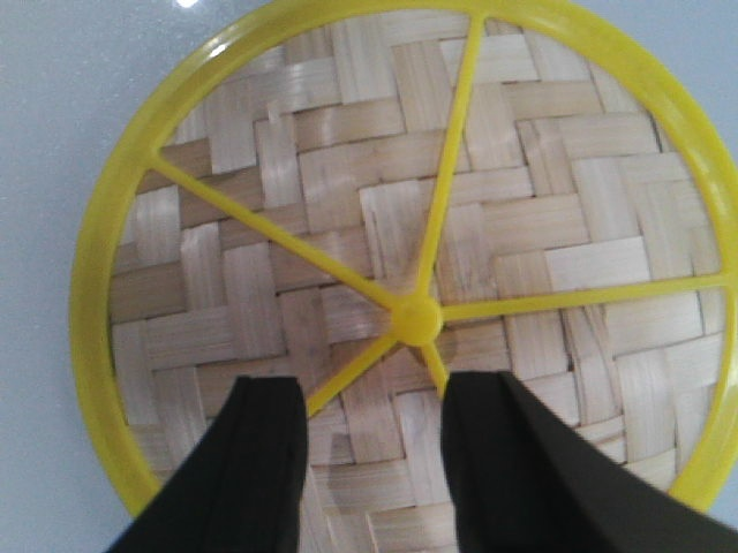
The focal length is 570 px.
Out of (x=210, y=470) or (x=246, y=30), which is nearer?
(x=210, y=470)

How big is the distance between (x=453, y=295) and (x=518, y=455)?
2.97 inches

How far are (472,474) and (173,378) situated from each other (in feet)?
0.39

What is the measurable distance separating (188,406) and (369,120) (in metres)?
0.10

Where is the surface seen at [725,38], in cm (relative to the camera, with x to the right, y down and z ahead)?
(12.9, -8.0, 20.4)

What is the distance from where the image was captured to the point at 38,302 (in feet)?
0.67

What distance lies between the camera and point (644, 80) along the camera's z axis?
182mm

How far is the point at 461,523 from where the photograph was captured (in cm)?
9.4

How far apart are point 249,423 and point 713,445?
0.510 feet

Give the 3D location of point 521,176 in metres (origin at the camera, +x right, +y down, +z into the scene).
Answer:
(0.047, -0.026, 0.170)

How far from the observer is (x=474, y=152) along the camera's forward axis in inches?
6.71

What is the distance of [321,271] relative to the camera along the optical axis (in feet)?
0.55

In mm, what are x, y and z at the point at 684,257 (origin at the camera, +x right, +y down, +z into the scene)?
(98, -2, 176)

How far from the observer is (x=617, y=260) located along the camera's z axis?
0.558 feet

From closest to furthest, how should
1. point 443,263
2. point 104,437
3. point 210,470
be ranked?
1. point 210,470
2. point 443,263
3. point 104,437

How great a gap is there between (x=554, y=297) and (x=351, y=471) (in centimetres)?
7.8

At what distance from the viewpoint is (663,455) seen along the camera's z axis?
0.18m

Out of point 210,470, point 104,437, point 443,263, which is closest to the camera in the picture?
point 210,470

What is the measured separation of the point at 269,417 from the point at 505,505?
0.132ft

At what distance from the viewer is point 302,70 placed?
0.18 meters

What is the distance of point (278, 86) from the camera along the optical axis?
180mm

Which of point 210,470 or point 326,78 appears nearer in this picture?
point 210,470

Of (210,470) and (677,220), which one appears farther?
(677,220)
